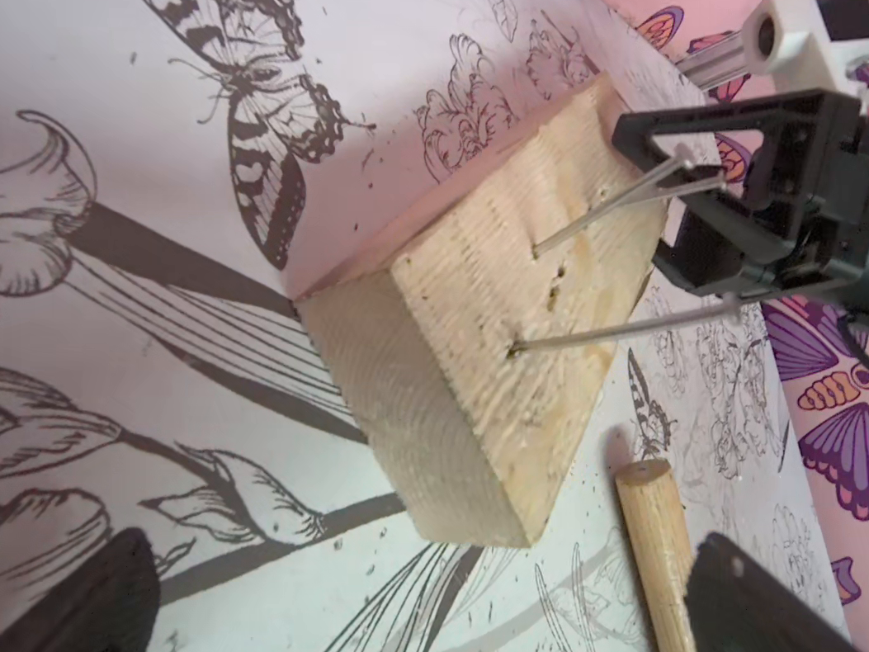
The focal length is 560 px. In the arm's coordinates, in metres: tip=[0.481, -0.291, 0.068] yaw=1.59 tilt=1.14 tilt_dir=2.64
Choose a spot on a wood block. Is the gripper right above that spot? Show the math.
Wood block: at (471, 414)
Spot straight below the gripper: (254, 554)
Offset right in the image ≈ 0.031 m
Offset up in the image ≈ 0.028 m
Image right, in the arm's axes = (cos(yaw), sin(yaw)) = (cos(1.59), sin(1.59)) = (-0.019, 1.000)
Image up, in the arm's axes = (-sin(yaw), cos(yaw)) = (-1.000, -0.019)
Move = offset right · image right + offset up · image up = 0.031 · (-0.019, 1.000) + 0.028 · (-1.000, -0.019) = (-0.029, 0.030) m
Goal = tip + move = (0.481, -0.291) + (-0.029, 0.030) = (0.452, -0.261) m
Length of the move = √((-0.029)² + 0.030²) = 0.042 m
Lined up (within 0.02 m)? 0.042 ≥ 0.02, so no
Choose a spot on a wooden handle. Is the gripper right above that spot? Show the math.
Wooden handle: at (647, 490)
Spot straight below the gripper: (254, 554)
Offset right in the image ≈ 0.182 m
Offset up in the image ≈ 0.019 m
Image right, in the arm's axes = (cos(yaw), sin(yaw)) = (cos(1.59), sin(1.59)) = (-0.019, 1.000)
Image up, in the arm's axes = (-sin(yaw), cos(yaw)) = (-1.000, -0.019)
Move = offset right · image right + offset up · image up = 0.182 · (-0.019, 1.000) + 0.019 · (-1.000, -0.019) = (-0.022, 0.182) m
Goal = tip + move = (0.481, -0.291) + (-0.022, 0.182) = (0.459, -0.109) m
Length of the move = √((-0.022)² + 0.182²) = 0.183 m
Lined up (within 0.02 m)? 0.183 ≥ 0.02, so no
